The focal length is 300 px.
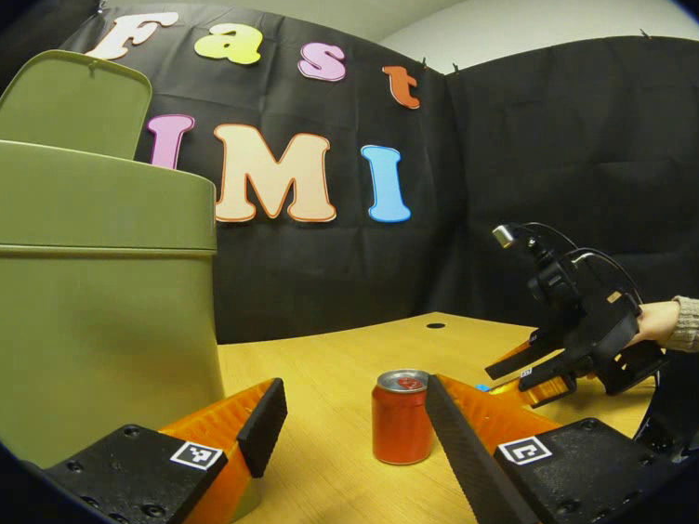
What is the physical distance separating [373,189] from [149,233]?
0.822 metres

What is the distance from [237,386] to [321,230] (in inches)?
19.66

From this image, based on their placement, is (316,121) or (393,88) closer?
(316,121)

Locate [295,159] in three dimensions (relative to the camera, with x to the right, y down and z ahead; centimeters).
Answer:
(-14.7, -31.1, 74.4)

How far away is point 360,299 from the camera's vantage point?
0.848m

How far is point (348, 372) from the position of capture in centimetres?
51.2

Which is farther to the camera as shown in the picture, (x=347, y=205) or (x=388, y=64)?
(x=388, y=64)

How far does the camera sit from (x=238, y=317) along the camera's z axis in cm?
67.5

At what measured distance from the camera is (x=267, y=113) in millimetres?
702

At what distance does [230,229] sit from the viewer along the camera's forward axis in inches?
25.90

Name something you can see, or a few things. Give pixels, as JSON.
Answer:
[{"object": "bin", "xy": [66, 280]}]

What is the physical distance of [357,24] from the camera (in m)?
1.589

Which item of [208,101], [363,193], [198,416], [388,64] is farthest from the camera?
[388,64]

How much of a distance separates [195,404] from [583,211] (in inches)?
41.30

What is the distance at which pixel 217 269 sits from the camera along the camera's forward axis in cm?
64.5

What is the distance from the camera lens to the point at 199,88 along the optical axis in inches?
23.26

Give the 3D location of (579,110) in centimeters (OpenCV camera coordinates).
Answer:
(83.3, -61.0, 69.2)

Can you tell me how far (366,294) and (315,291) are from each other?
163 mm
